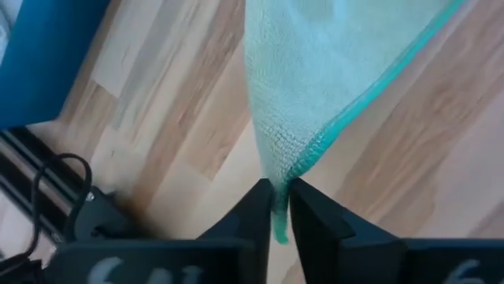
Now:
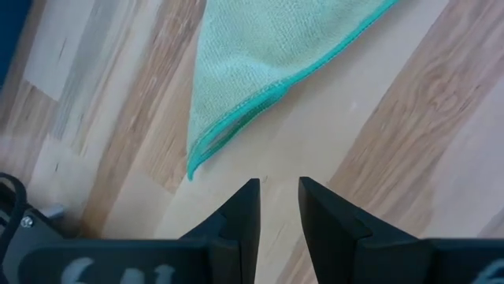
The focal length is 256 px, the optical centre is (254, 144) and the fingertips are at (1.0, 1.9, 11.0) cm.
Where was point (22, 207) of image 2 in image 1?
[88, 187]
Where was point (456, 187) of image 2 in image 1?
[456, 186]
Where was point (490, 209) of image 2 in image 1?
[485, 206]
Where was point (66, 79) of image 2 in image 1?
[126, 79]
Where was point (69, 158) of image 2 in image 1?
[124, 146]
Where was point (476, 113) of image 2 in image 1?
[477, 122]
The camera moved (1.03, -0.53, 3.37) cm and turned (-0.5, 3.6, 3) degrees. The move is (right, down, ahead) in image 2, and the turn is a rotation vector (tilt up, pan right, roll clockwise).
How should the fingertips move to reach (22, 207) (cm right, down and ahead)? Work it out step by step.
Match in image 1: (88, 187)
Lens distortion: small
Without the rotation = (88, 187) rotated by (0.5, -3.6, -3) degrees = (67, 196)
Parallax in x = 67 - 22 = 45 px
Pixels from centre = 67 - 254 = -187 px
Depth = (focal length × move right - pixels from centre × move ahead) / parallax = (256 × 1.03 - (-187) × 3.37) / 45 = (263.68 - (-630.19)) / 45 = 893.87 / 45 = 19.9 cm
Right of the camera ≈ -18.3 cm
Down from the camera ≈ 5.0 cm
From the fingertips = (right, down, depth) - fingertips = (-18.3, 5.0, 19.9) - (1.0, 1.9, 11.0) = (-19.3, 3.1, 8.9) cm
Is that point where the fingertips would close? no
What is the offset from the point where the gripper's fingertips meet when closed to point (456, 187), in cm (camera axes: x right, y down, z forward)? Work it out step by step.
Match in image 1: (456, 186)
Lens distortion: small
Without the rotation = (456, 186) rotated by (0.5, -3.6, -3) degrees = (433, 172)
Parallax in x = 433 - 456 = -23 px
Pixels from centre = 433 - 254 = 179 px
Depth = (focal length × move right - pixels from centre × move ahead) / parallax = (256 × 1.03 - 179 × 3.37) / (-23) = (263.68 - 603.23) / (-23) = -339.55 / (-23) = 14.8 cm
Right of the camera ≈ 11.9 cm
Down from the camera ≈ 2.5 cm
From the fingertips = (right, down, depth) - fingertips = (11.9, 2.5, 14.8) - (1.0, 1.9, 11.0) = (10.9, 0.6, 3.8) cm
Is that point where the fingertips would close? no
